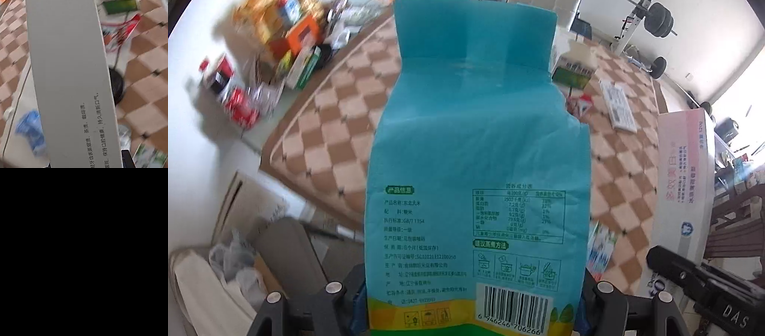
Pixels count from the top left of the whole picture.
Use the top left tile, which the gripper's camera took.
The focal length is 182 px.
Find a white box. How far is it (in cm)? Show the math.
Location: (75, 90)
Opposite edges: (43, 131), (116, 119)
Size in the image = √((116 - 43)² + (131 - 119)²) = 74 px
Physical size ≈ 3.4 cm
Depth = focal length × physical size / size in the image = 182 × 3.4 / 74 = 8.4 cm
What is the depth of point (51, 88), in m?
0.079
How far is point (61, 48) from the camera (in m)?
0.077
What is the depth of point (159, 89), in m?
0.315
